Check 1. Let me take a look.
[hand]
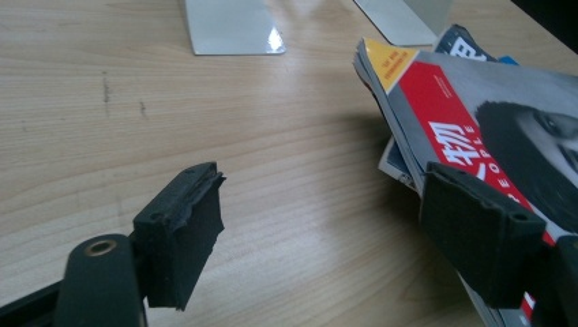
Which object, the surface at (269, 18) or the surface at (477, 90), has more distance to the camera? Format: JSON {"estimate": "surface at (269, 18)"}
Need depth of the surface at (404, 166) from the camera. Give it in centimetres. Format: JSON {"estimate_cm": 16.0}
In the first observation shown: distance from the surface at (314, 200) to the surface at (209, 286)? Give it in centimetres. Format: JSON {"estimate_cm": 8.3}
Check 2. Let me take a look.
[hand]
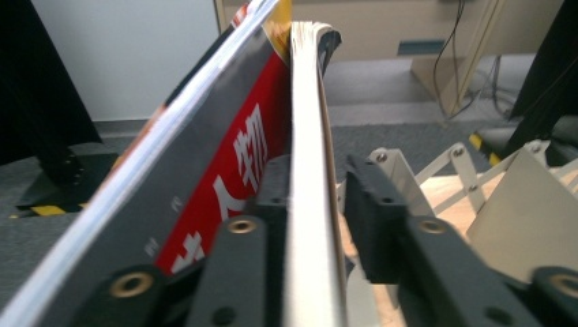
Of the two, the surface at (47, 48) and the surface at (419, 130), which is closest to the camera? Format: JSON {"estimate": "surface at (47, 48)"}
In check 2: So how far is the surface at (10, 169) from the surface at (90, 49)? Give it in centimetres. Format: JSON {"estimate_cm": 71.9}
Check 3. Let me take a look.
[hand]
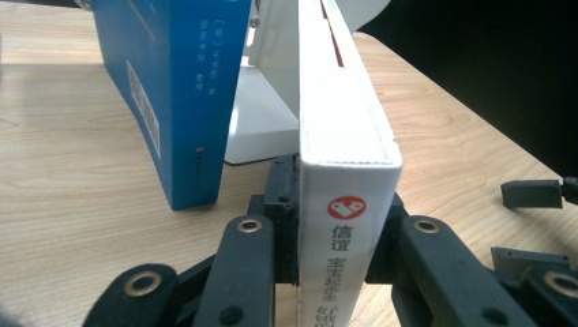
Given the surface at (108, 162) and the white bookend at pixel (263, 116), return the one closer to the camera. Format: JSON {"estimate": "surface at (108, 162)"}
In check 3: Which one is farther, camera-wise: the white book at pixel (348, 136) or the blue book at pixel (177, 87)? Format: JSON {"estimate": "blue book"}
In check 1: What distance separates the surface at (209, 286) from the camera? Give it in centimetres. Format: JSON {"estimate_cm": 15.3}
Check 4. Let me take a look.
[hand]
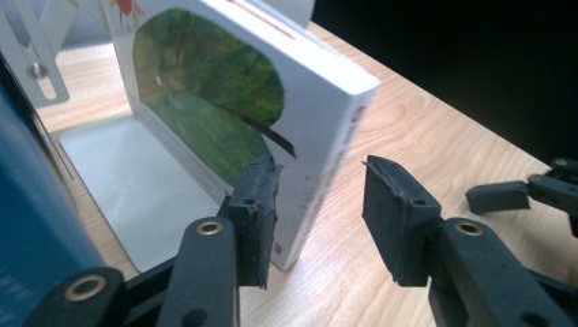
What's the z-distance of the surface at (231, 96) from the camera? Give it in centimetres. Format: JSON {"estimate_cm": 13.5}
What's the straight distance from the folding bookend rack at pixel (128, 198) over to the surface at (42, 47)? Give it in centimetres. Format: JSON {"estimate_cm": 10.7}
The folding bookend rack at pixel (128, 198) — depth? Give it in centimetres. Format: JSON {"estimate_cm": 19.1}
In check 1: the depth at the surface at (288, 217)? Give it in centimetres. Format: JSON {"estimate_cm": 18.6}
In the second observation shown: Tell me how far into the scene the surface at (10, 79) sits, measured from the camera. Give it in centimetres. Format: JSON {"estimate_cm": 100.4}
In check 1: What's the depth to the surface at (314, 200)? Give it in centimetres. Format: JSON {"estimate_cm": 19.8}
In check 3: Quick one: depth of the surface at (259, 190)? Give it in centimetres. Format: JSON {"estimate_cm": 20.4}
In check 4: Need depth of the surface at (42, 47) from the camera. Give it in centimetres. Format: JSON {"estimate_cm": 18.1}
